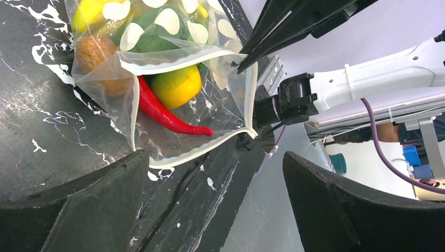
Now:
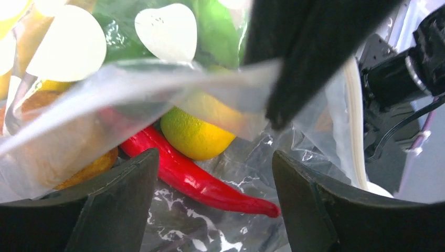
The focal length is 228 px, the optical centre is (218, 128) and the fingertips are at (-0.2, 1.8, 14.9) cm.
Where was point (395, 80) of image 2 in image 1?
[266, 109]
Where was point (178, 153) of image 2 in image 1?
[159, 100]
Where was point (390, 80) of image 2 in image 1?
[264, 109]
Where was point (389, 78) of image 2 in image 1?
[263, 108]
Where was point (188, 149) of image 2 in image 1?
[167, 98]
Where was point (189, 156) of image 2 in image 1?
[165, 104]
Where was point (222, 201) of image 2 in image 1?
[182, 128]
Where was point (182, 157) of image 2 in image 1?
[161, 102]
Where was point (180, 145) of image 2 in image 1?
[163, 94]
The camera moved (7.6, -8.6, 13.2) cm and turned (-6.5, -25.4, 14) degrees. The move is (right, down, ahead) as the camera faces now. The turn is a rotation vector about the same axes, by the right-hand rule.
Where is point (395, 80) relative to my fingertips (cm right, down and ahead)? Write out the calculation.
Match in image 1: (266, 109)
Lens distortion: small
With the camera's turn undone = (266, 109) rotated by (6.5, 25.4, -14) degrees = (381, 47)
Parallax in y = 47 - 80 = -33 px
Pixels from centre = 47 - 128 = -81 px
Depth = (focal length × move down - pixels from centre × move ahead) / parallax = (228 × (-8.6) - (-81) × 13.2) / (-33) = (-1960.8 - (-1069.2)) / (-33) = -891.6 / (-33) = 27.0 cm
Right of the camera ≈ 21.4 cm
Down from the camera ≈ -5.8 cm
Offset = (right, down, depth) - fingertips = (21.4, -5.8, 27.0) - (-0.2, 1.8, 14.9) = (21.6, -7.6, 12.1) cm
Is that point where the fingertips would close? no
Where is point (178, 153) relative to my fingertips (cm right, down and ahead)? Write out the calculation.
Match in image 1: (159, 100)
Lens distortion: small
With the camera's turn undone = (159, 100) rotated by (6.5, 25.4, -14) degrees = (253, 77)
Parallax in y = 77 - 153 = -76 px
Pixels from centre = 77 - 128 = -51 px
Depth = (focal length × move down - pixels from centre × move ahead) / parallax = (228 × (-8.6) - (-51) × 13.2) / (-76) = (-1960.8 - (-673.2)) / (-76) = -1287.6 / (-76) = 16.9 cm
Right of the camera = (x - centre x) × depth / focal length = (178 - 218) × 16.9 / 228 = -3.0 cm
Down from the camera = (y - centre y) × depth / focal length = (153 - 128) × 16.9 / 228 = 1.9 cm
Offset = (right, down, depth) - fingertips = (-3.0, 1.9, 16.9) - (-0.2, 1.8, 14.9) = (-2.8, 0.1, 2.0) cm
Is that point where the fingertips would close? maybe
